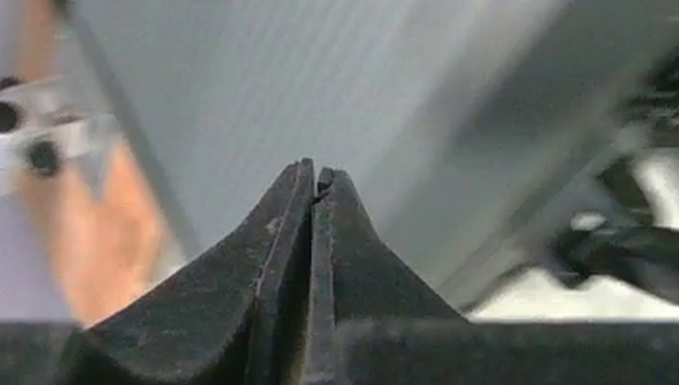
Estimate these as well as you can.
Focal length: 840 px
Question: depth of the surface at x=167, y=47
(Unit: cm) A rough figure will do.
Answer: The surface at x=167, y=47 sits about 25 cm away.

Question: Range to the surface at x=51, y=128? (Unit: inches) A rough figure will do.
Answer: Roughly 21 in.

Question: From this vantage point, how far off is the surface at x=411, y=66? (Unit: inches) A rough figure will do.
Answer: Roughly 7 in from the viewpoint.

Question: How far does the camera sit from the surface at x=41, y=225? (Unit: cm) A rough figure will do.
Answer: Somewhere near 73 cm.

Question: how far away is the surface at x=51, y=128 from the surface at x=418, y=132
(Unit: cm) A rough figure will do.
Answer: Looks like 42 cm.

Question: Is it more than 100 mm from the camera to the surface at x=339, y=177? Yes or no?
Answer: Yes.

